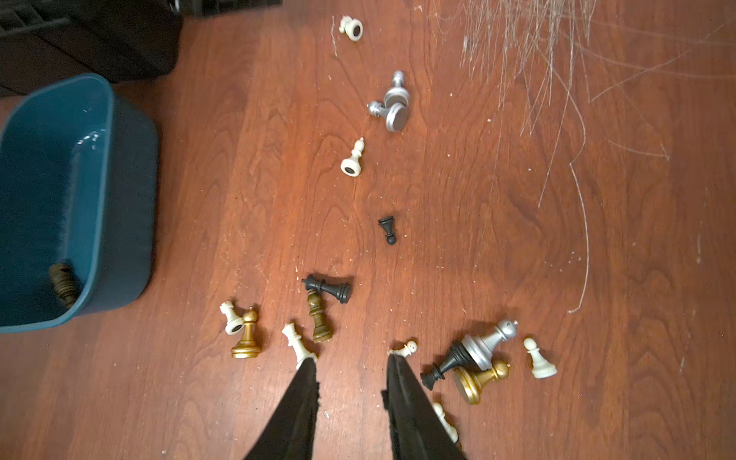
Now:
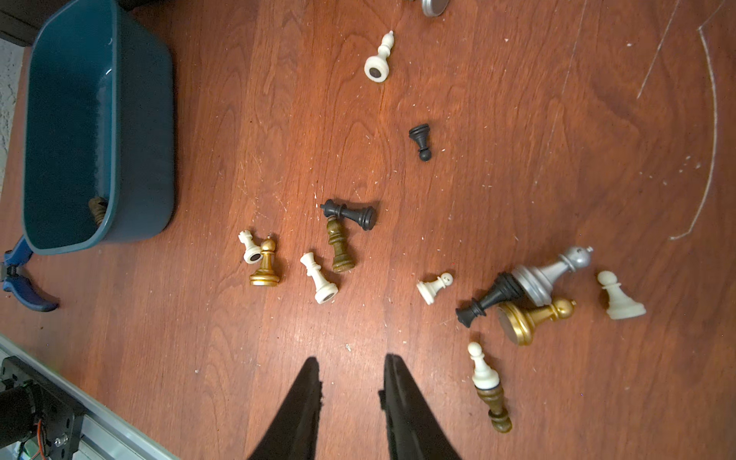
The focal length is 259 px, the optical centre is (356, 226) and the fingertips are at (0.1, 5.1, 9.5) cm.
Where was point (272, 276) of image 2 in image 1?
[254, 348]
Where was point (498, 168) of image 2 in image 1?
[448, 253]
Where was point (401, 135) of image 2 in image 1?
[371, 221]
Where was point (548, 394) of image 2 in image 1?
[496, 445]
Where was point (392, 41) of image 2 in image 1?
[363, 146]
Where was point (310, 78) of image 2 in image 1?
[293, 166]
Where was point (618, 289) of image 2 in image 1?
[538, 353]
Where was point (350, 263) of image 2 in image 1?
[328, 334]
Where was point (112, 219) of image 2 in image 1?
[91, 292]
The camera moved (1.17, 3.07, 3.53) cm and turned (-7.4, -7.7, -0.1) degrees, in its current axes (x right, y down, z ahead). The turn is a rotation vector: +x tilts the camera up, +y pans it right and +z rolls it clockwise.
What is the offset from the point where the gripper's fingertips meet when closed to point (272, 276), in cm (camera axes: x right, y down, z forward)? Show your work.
In image 1: (254, 348)
Lens distortion: small, but non-square pixels can throw off triangulation
Estimated depth ≈ 21.9 cm
Right of the camera ≈ -7.1 cm
Down from the camera ≈ 4.0 cm
From the fingertips = (right, down, depth) - fingertips = (-7.1, 4.0, 21.9) - (0.1, 5.1, 9.5) = (-7.2, -1.1, 12.4) cm
Is that point where the fingertips would close? no
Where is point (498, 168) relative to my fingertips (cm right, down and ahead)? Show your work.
In image 1: (448, 253)
Lens distortion: small, but non-square pixels can throw off triangulation
Estimated depth ≈ 17.7 cm
Right of the camera ≈ 9.8 cm
Down from the camera ≈ -3.7 cm
From the fingertips = (right, down, depth) - fingertips = (9.8, -3.7, 17.7) - (0.1, 5.1, 9.5) = (9.7, -8.8, 8.2) cm
Is that point where the fingertips would close? no
